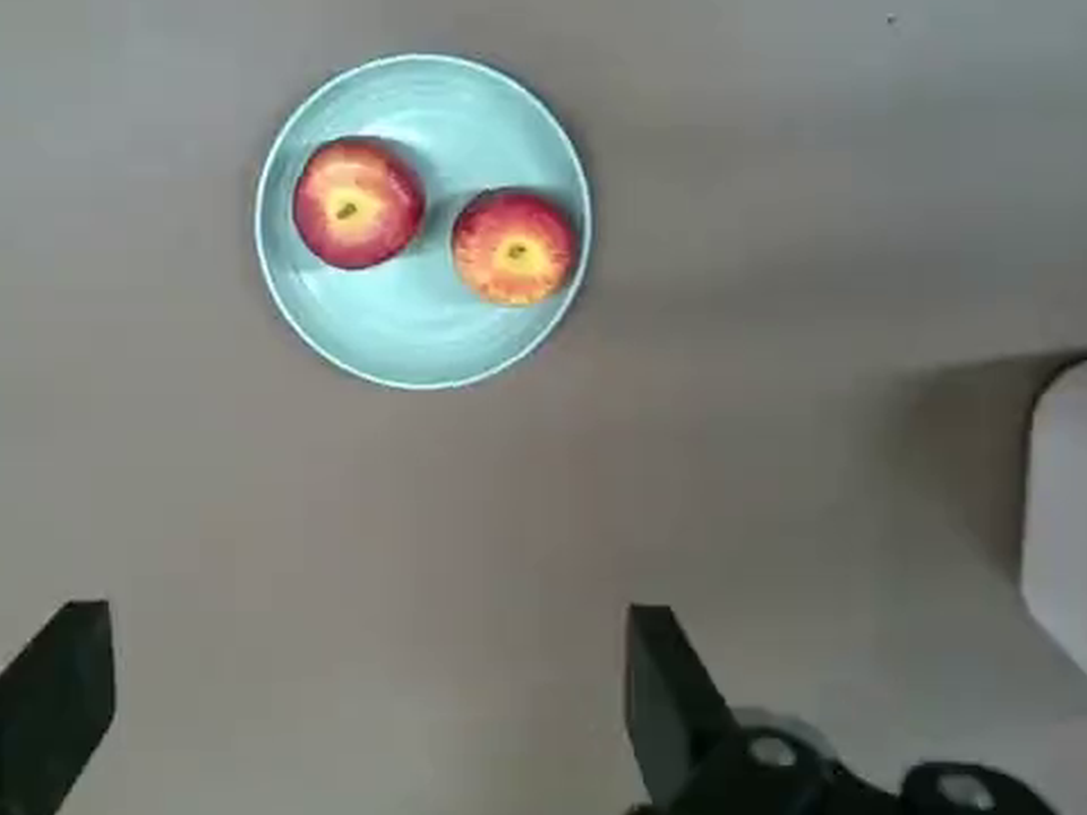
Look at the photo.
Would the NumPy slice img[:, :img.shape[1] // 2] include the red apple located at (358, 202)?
Yes.

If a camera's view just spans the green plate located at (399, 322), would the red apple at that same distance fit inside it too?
Yes.

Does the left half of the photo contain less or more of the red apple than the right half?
More.

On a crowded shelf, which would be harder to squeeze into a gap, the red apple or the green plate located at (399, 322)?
The green plate.

